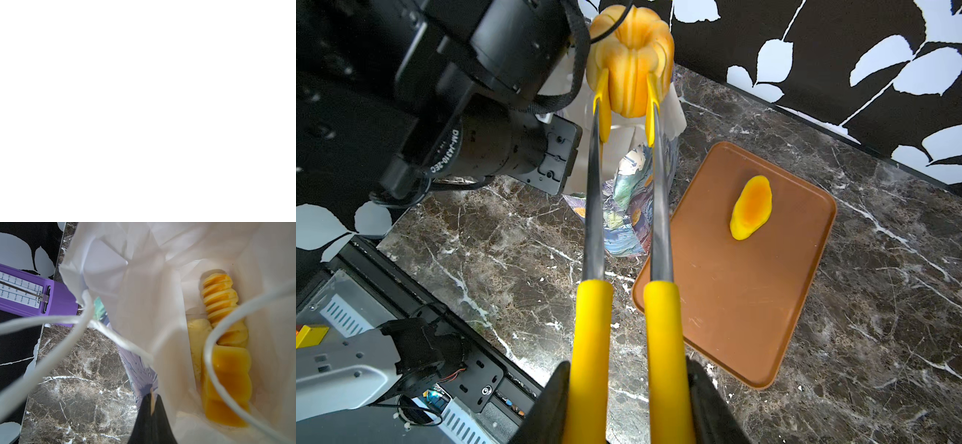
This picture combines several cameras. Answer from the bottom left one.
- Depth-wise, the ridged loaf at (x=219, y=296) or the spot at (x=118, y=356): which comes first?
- the ridged loaf at (x=219, y=296)
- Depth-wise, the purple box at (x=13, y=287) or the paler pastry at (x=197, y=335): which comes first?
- the paler pastry
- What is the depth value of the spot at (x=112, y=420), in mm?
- around 289 mm
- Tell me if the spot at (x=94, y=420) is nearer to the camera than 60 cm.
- yes
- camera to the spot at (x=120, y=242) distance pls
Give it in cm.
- around 8.5 cm
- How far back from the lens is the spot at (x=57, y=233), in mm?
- around 383 mm
